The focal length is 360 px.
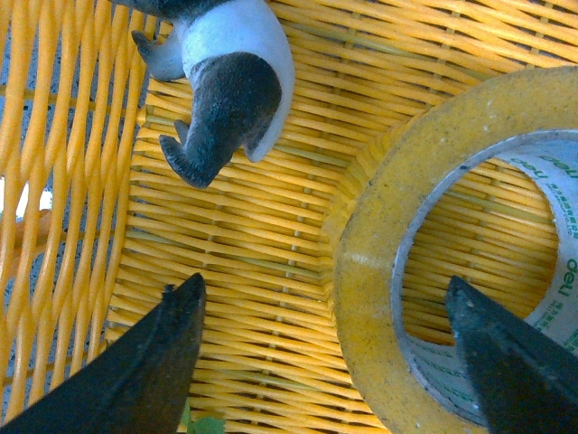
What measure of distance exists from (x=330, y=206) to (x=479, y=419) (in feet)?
0.255

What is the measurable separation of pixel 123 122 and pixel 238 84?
0.056m

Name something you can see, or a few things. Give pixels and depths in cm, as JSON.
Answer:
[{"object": "toy tapir", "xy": [227, 81], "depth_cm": 9.3}]

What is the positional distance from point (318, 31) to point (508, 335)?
0.113 meters

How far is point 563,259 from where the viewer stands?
13.7cm

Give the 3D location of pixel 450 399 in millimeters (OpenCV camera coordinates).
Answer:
(42, 46, 93)

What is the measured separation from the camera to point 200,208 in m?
0.135

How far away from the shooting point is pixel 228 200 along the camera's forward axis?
0.134 metres

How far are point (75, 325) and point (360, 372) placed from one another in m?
0.099

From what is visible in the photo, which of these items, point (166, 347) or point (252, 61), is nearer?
point (166, 347)

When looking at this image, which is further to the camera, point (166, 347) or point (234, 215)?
point (234, 215)

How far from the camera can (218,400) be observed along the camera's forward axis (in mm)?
142

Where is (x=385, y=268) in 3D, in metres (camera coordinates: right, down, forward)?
(0.024, 0.011, 0.088)

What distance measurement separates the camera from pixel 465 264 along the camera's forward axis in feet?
0.465

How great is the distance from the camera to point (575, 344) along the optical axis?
4.82 inches

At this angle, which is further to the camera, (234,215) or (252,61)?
(234,215)

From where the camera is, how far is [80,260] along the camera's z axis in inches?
4.75

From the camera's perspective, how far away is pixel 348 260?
8.8cm
